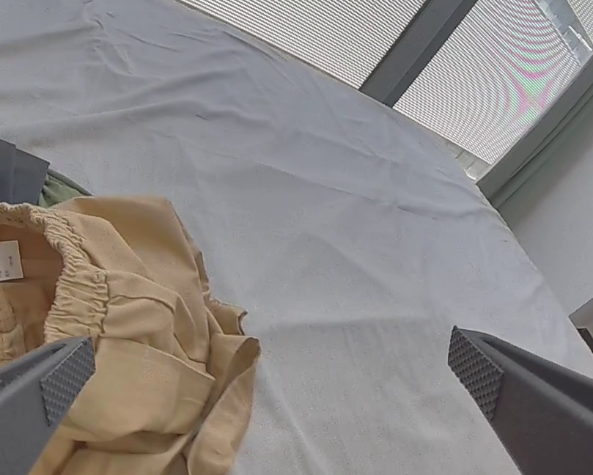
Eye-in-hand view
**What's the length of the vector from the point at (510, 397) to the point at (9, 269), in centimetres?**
Approx. 29.9 centimetres.

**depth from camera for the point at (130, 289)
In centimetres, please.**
Approx. 20.5 centimetres.

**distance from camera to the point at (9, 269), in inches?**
Approx. 9.3 inches.

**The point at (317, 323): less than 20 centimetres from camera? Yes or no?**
No.

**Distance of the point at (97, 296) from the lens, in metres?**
Approx. 0.186 metres.

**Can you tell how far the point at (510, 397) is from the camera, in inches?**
Approx. 3.1 inches.

